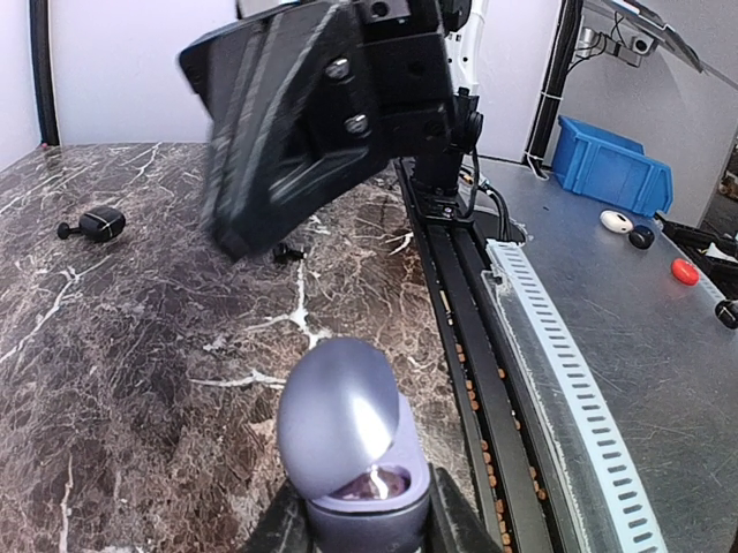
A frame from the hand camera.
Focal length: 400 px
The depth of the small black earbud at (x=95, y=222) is 34.8 cm.
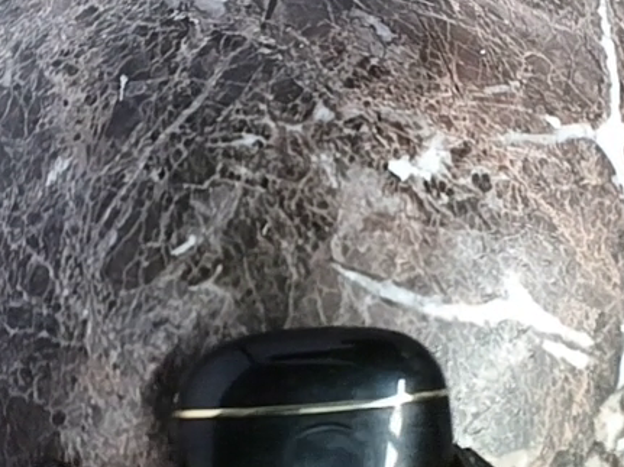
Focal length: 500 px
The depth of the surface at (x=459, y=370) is 11.0 cm.
